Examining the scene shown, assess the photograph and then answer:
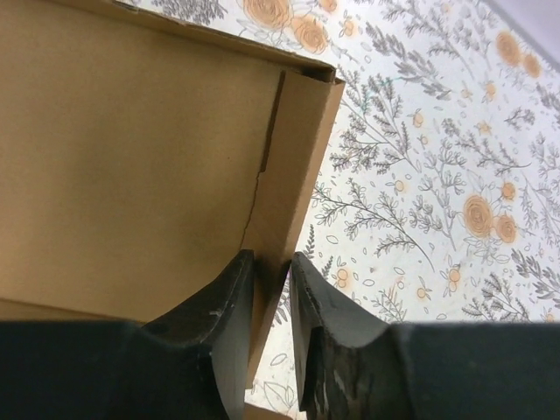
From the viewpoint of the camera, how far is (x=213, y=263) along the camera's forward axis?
16.8 centimetres

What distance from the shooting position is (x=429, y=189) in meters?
0.331

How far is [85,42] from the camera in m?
0.133

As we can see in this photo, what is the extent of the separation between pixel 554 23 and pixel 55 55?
517 mm

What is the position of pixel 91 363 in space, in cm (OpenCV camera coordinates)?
(-1.6, 1.3, 3.1)

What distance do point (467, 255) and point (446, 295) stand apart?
4.5cm

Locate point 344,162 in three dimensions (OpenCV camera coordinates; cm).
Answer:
(5.0, -3.7, 29.6)

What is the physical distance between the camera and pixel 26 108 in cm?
13.8

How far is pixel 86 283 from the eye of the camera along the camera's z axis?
0.163 meters

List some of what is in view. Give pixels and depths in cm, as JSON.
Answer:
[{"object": "paper box", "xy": [73, 157], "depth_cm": 14.6}]

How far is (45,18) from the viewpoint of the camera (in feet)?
0.425

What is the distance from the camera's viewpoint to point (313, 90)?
12.6 centimetres

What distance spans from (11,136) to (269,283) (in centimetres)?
11.2

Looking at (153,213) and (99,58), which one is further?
(153,213)

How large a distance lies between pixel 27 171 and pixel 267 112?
97 mm

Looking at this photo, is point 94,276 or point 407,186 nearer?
point 94,276

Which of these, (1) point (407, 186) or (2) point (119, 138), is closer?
(2) point (119, 138)

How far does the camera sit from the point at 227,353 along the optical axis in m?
0.076
